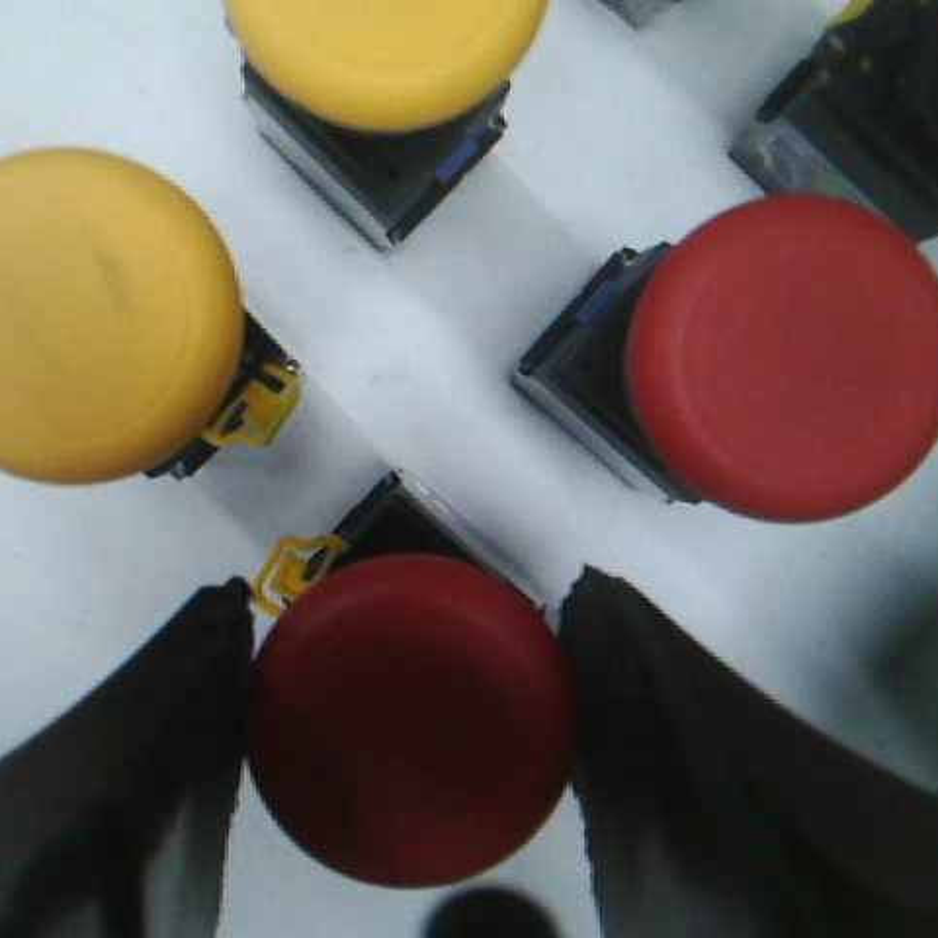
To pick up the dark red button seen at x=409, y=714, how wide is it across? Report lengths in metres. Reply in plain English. For the dark red button seen at x=409, y=714, the width is 0.038 metres.
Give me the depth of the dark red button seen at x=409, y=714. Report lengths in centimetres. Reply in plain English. The dark red button seen at x=409, y=714 has a depth from the camera of 10.9 centimetres.
